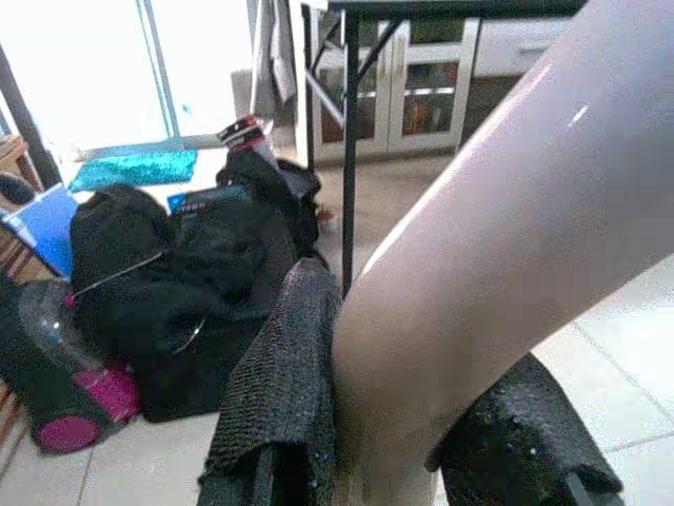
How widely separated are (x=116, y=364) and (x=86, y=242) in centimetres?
22.4

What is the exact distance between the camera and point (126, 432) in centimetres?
81.4

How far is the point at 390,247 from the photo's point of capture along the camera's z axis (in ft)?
0.200

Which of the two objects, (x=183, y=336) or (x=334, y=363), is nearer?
(x=334, y=363)

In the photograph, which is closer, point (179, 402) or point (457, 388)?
point (457, 388)

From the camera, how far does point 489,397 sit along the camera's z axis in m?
0.058

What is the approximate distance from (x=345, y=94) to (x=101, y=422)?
2.506 feet

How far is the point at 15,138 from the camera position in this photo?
898 millimetres

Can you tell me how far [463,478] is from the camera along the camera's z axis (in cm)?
6.1

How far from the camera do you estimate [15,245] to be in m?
0.784

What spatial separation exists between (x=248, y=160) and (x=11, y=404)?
2.385ft

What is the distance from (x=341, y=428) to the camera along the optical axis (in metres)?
0.065

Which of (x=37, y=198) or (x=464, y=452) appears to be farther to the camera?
(x=37, y=198)

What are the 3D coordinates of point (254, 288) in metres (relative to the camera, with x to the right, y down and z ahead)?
(-0.154, 0.072, 0.786)

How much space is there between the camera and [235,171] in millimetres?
1141

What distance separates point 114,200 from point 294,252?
366 mm

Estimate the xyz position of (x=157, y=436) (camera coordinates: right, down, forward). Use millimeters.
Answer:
(-343, 356, 807)

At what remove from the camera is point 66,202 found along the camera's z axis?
953mm

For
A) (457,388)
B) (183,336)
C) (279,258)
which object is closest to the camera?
(457,388)

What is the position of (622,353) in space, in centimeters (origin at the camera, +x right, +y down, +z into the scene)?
(64.1, 23.5, 95.8)

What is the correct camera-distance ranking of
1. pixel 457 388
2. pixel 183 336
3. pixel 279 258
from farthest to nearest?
pixel 279 258 → pixel 183 336 → pixel 457 388

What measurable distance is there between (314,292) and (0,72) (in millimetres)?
1911

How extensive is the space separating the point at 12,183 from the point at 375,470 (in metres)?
0.957
